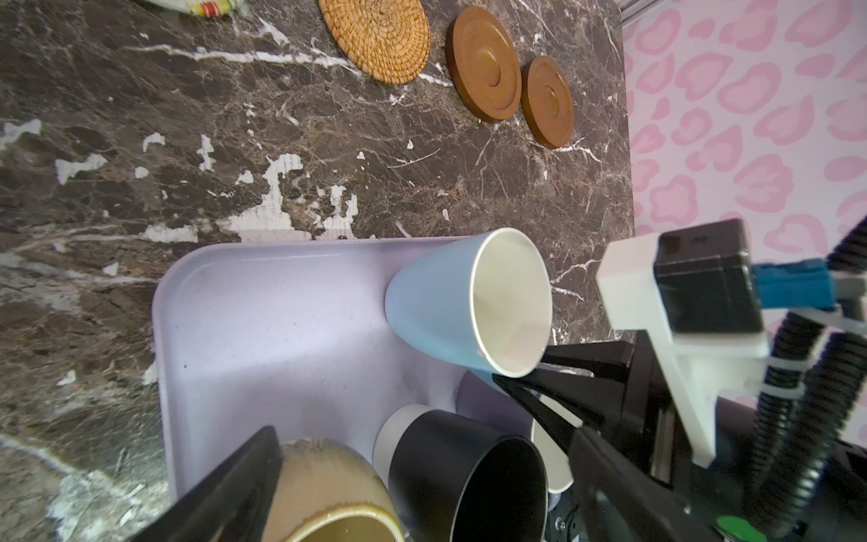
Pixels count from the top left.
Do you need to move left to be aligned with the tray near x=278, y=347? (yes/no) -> Yes
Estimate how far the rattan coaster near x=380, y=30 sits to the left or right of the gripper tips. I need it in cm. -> Left by 3.1 cm
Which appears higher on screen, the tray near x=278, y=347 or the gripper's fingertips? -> The tray near x=278, y=347
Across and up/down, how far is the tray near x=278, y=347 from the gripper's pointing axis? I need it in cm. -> Left by 9.4 cm / down by 4.6 cm
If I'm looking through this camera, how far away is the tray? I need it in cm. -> 20.2 cm
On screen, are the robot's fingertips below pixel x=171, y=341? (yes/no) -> Yes
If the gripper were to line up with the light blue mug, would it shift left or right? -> Right
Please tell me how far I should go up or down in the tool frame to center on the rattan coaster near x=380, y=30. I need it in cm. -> Up by 14.3 cm
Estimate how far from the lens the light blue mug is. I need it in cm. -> 16.0 cm
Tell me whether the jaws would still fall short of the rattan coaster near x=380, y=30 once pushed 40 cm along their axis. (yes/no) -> No
